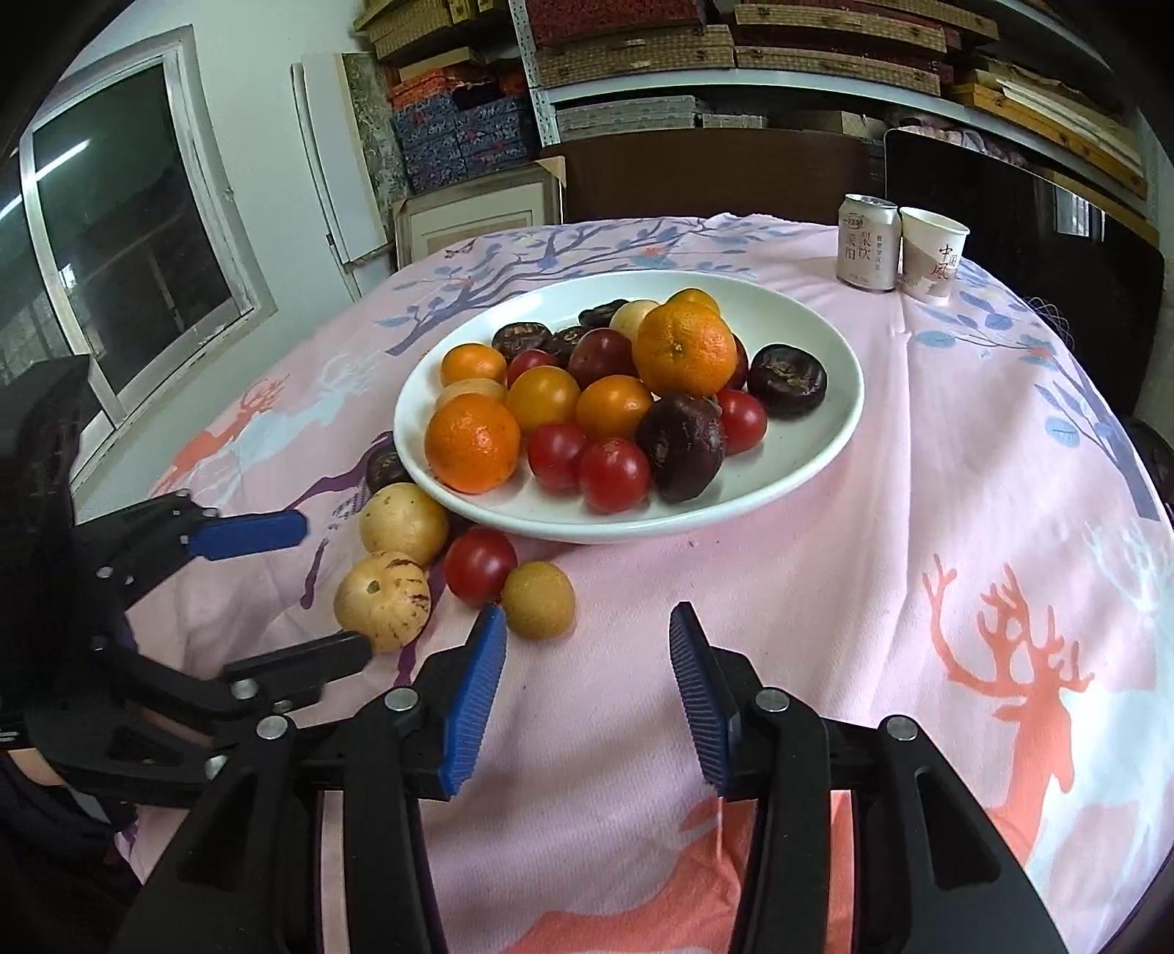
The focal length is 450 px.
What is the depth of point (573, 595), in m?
0.161
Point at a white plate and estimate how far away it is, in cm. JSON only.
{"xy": [797, 448], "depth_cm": 19.6}
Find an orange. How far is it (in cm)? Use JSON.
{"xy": [470, 439], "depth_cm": 18.4}
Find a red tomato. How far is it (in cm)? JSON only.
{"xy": [613, 468], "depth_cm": 17.4}
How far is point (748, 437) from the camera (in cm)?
19.0
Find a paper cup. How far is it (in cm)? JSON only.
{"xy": [931, 240], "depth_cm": 26.5}
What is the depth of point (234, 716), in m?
0.085
